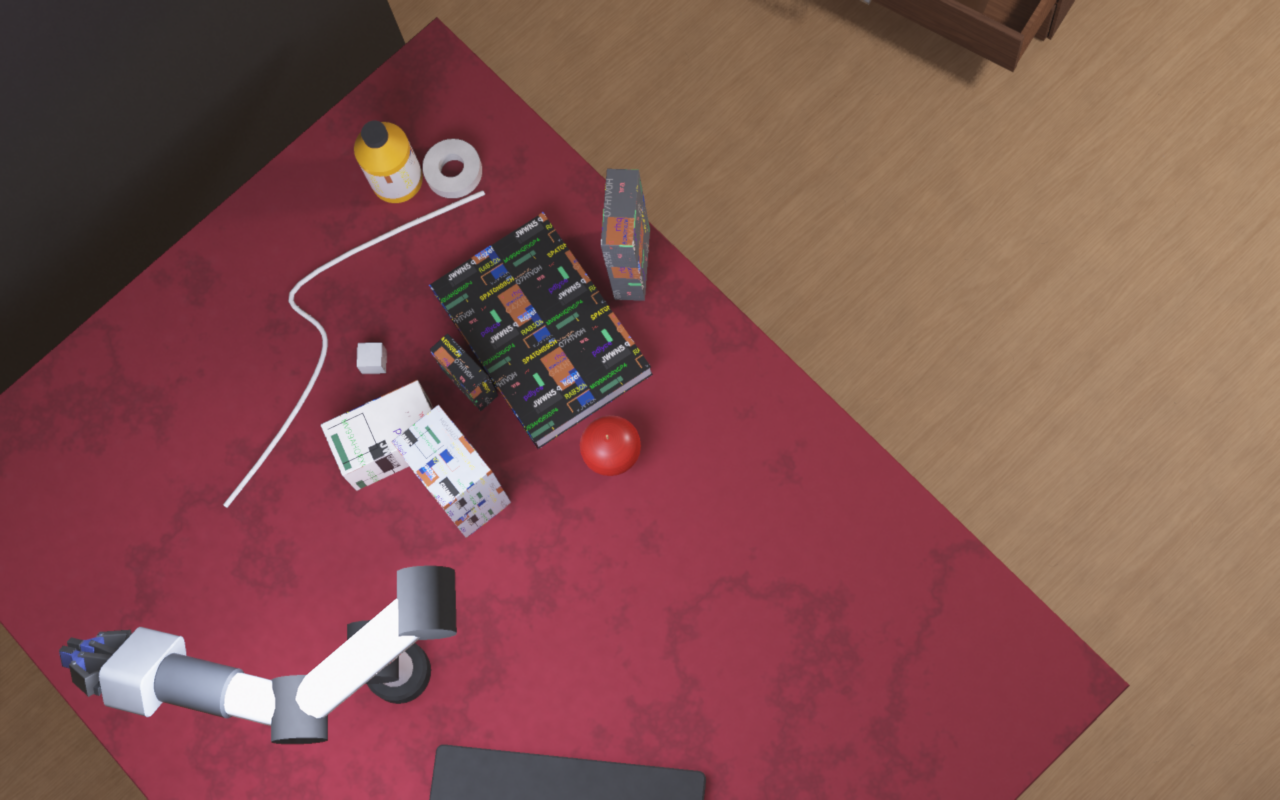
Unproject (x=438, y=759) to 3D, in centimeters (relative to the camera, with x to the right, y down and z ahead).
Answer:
(-22.5, 40.2, 208.9)

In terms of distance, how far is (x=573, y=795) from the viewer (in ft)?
6.780

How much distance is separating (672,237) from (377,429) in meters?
1.067

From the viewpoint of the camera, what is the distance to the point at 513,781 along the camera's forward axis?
2.076 metres

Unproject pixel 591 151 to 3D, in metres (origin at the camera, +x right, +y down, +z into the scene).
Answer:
(-0.082, -0.419, 3.154)

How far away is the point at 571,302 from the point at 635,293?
77mm

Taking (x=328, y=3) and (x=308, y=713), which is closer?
(x=308, y=713)

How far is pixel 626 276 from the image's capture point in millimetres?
2161

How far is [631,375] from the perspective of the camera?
2181mm

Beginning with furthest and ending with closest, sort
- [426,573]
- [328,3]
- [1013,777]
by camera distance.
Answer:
1. [328,3]
2. [1013,777]
3. [426,573]

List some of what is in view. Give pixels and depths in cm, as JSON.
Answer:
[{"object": "box", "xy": [452, 471], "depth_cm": 203.3}]

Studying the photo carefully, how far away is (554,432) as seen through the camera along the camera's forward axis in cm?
218.4

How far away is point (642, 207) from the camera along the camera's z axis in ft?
7.072

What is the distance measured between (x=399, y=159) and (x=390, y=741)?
677 millimetres

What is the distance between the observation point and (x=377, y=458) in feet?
6.985

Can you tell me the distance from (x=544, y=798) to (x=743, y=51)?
5.083 feet

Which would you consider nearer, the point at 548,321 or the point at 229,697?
the point at 229,697

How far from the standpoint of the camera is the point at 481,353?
7.228 feet
